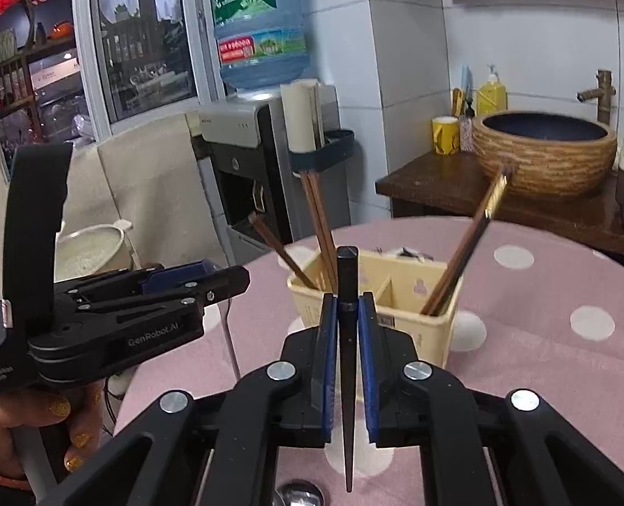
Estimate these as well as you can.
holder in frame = yep
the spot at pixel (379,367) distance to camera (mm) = 81
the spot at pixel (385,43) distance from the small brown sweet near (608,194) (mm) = not visible
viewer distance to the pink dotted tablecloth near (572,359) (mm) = 314
